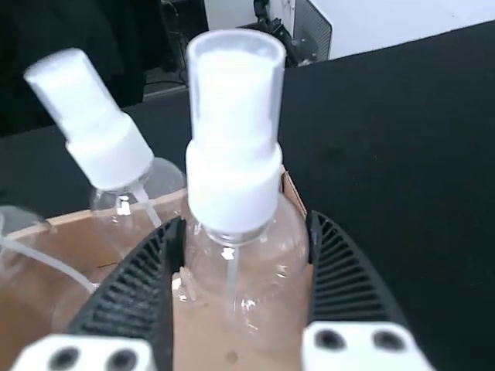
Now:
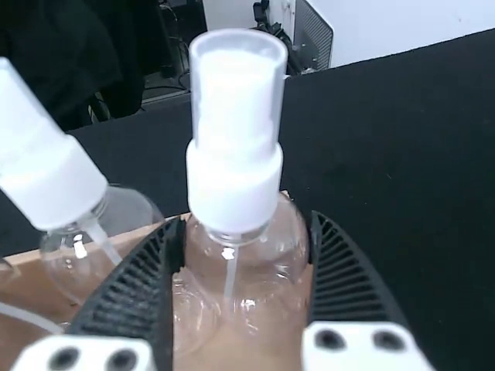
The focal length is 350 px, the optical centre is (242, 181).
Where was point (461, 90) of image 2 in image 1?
[448, 82]
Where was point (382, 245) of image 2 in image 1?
[371, 220]
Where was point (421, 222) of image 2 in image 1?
[407, 200]
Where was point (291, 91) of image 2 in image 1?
[290, 83]
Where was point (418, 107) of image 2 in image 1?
[408, 97]
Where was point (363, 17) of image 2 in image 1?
[361, 13]
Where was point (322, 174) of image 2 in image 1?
[318, 158]
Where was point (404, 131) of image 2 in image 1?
[394, 119]
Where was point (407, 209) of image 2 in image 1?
[395, 189]
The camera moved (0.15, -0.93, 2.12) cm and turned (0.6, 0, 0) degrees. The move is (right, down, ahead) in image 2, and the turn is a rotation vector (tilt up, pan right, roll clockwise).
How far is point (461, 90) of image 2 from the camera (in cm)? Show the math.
Same point in image 1: (448, 82)
Lens distortion: small
Without the rotation = (448, 82) rotated by (-0.6, 0, 0) degrees = (447, 86)
Shift in x = 447 - 461 = -14 px
Pixels from centre = 447 - 242 = 205 px
Depth = (focal length · move right - pixels from centre · move ahead) / shift = (350 · 0.15 - 205 · 2.12) / (-14) = (52.5 - 434.6) / (-14) = -382.1 / (-14) = 27.3 cm
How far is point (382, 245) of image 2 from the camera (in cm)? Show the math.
Same point in image 1: (371, 220)
Lens distortion: small
Without the rotation = (371, 220) rotated by (-0.6, 0, 0) degrees = (371, 224)
Shift in y = 224 - 245 = -21 px
Pixels from centre = 224 - 181 = 43 px
Depth = (focal length · move down - pixels from centre · move ahead) / shift = (350 · (-0.93) - 43 · 2.12) / (-21) = (-325.5 - 91.16) / (-21) = -416.66 / (-21) = 19.8 cm
